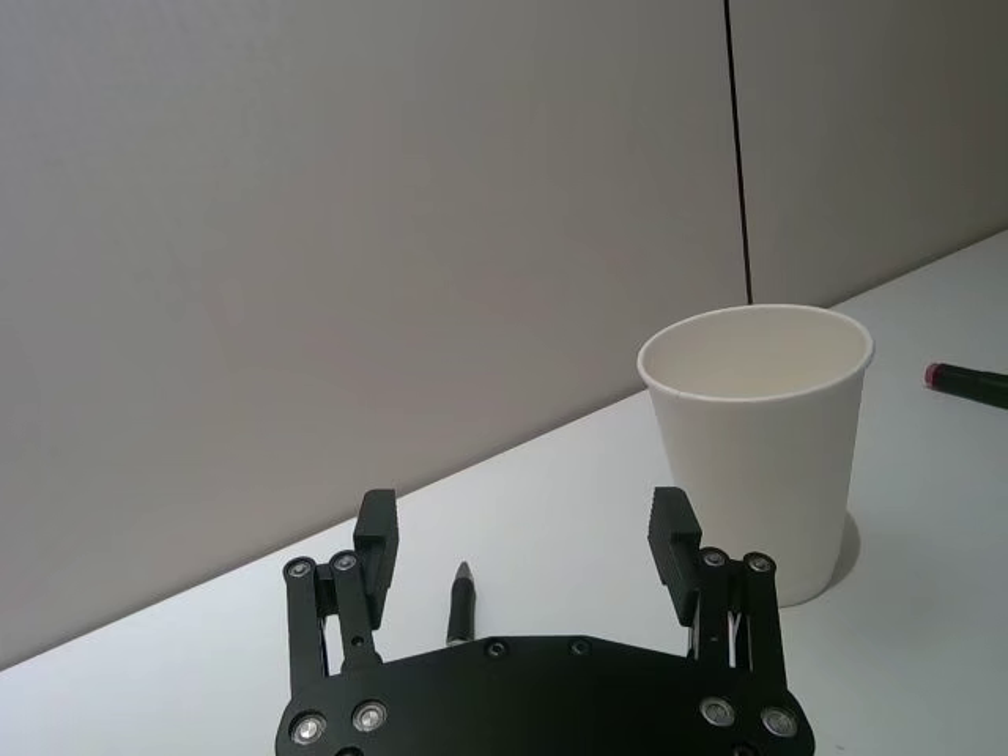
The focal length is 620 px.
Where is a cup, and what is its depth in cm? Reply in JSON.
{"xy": [781, 463], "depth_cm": 22.7}
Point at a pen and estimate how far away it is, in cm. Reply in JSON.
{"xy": [985, 386], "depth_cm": 35.4}
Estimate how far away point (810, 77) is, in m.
0.45
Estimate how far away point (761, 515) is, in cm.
24.3
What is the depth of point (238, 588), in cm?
37.3
